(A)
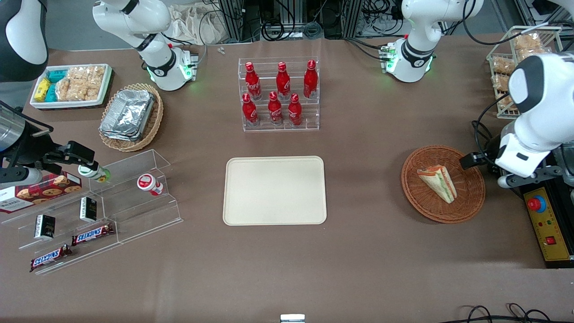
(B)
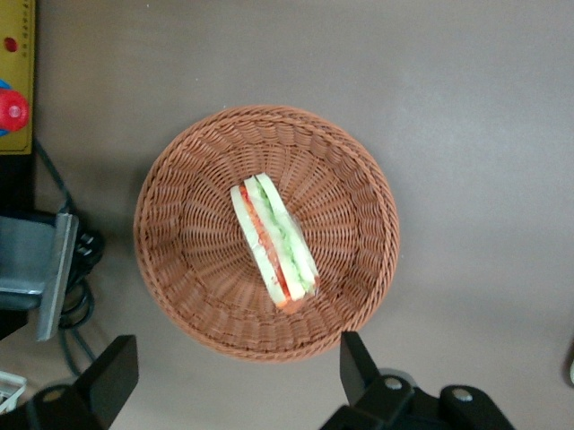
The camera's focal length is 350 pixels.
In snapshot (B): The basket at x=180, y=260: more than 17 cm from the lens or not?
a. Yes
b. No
a.
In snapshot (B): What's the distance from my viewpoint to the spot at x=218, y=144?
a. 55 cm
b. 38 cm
b.
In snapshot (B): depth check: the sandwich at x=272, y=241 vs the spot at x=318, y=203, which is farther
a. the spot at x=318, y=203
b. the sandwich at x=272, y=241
a.
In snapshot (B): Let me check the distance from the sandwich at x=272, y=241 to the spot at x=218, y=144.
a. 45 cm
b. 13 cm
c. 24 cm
b.
